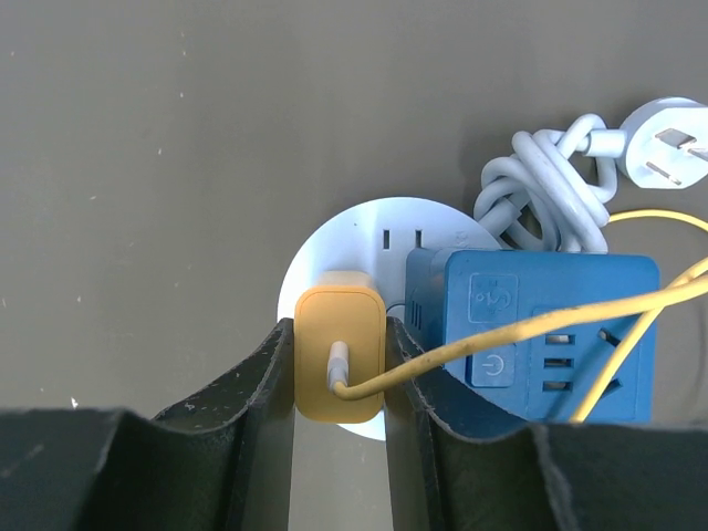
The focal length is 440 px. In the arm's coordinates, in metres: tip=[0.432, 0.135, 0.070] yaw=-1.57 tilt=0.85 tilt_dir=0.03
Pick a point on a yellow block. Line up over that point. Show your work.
Yellow block: pixel (343, 309)
Spot straight below the gripper: (343, 327)
Error right in the image: about 0.001 m
Error up in the image: about 0.009 m
Image right, in the arm's axes = (cos(yaw), sin(yaw)) = (cos(-1.57), sin(-1.57)) = (0.001, -1.000)
Image up, in the arm's axes = (-sin(yaw), cos(yaw)) = (1.000, 0.001)
Move = error right * image right + error up * image up = 0.001 * (0.001, -1.000) + 0.009 * (1.000, 0.001) = (0.009, -0.001) m
Target = tip + move = (0.432, 0.135) + (0.009, -0.001) = (0.441, 0.134) m
Distance to move = sqrt(0.009^2 + (-0.001)^2) = 0.009 m
Already lined up (within 0.02 m)? 0.009 < 0.02, so yes
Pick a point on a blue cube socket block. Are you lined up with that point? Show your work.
Blue cube socket block: pixel (462, 292)
Spot straight below the gripper: (343, 327)
Error right in the image: about 0.034 m
Error up in the image: about 0.015 m
Image right, in the arm's axes = (cos(yaw), sin(yaw)) = (cos(-1.57), sin(-1.57)) = (0.001, -1.000)
Image up, in the arm's axes = (-sin(yaw), cos(yaw)) = (1.000, 0.001)
Move = error right * image right + error up * image up = 0.034 * (0.001, -1.000) + 0.015 * (1.000, 0.001) = (0.015, -0.034) m
Target = tip + move = (0.432, 0.135) + (0.015, -0.034) = (0.447, 0.101) m
Distance to move = sqrt(0.015^2 + (-0.034)^2) = 0.037 m
Lined up (within 0.02 m)? 0.037 >= 0.02, so no
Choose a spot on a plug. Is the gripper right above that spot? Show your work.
Plug: pixel (665, 155)
Spot straight below the gripper: (343, 327)
Error right in the image: about 0.136 m
Error up in the image: about 0.069 m
Image right, in the arm's axes = (cos(yaw), sin(yaw)) = (cos(-1.57), sin(-1.57)) = (0.001, -1.000)
Image up, in the arm's axes = (-sin(yaw), cos(yaw)) = (1.000, 0.001)
Move = error right * image right + error up * image up = 0.136 * (0.001, -1.000) + 0.069 * (1.000, 0.001) = (0.069, -0.136) m
Target = tip + move = (0.432, 0.135) + (0.069, -0.136) = (0.501, -0.001) m
Distance to move = sqrt(0.069^2 + (-0.136)^2) = 0.153 m
Lined up (within 0.02 m)? 0.153 >= 0.02, so no
